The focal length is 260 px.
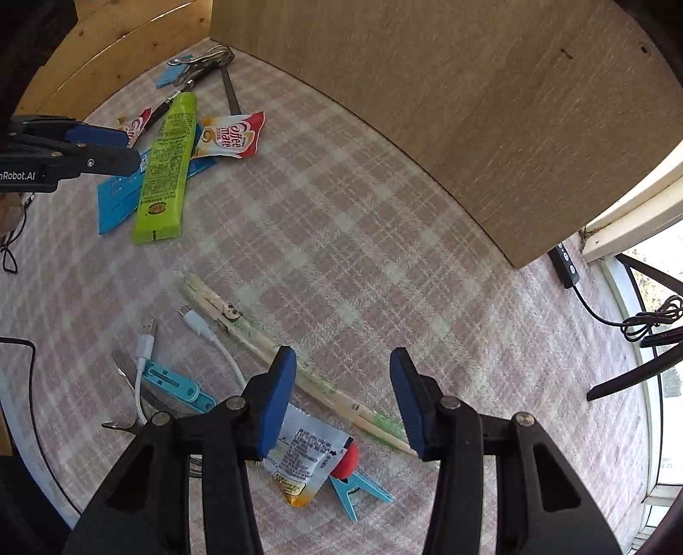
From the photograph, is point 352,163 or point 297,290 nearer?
point 297,290

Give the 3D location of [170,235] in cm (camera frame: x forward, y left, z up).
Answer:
(15.7, 12.3, 3.6)

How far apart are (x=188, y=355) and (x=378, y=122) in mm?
229

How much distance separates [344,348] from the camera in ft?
0.505

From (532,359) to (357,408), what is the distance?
145 millimetres

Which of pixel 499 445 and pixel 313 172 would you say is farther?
pixel 313 172

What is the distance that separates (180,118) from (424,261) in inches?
9.40

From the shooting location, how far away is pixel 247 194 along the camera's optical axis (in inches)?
6.84

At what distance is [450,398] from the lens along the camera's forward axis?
78 mm

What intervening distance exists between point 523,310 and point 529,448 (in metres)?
0.155

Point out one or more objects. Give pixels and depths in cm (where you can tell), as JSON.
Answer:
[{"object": "teal clothes peg", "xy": [358, 486], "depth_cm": 12.1}, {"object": "teal clip", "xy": [174, 384], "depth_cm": 11.7}, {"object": "white sachet", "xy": [307, 456], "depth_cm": 11.2}, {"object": "red ball", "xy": [345, 461], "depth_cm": 11.4}, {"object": "white USB cable", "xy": [144, 354]}]

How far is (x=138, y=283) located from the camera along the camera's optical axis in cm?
14.9

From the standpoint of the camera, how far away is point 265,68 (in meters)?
0.219

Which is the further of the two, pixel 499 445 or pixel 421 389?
pixel 421 389

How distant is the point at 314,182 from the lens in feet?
0.594

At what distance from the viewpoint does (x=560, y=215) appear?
126 mm

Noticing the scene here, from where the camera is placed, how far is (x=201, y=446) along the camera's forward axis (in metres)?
0.058

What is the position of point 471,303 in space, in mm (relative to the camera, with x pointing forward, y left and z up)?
(169, -91, -13)
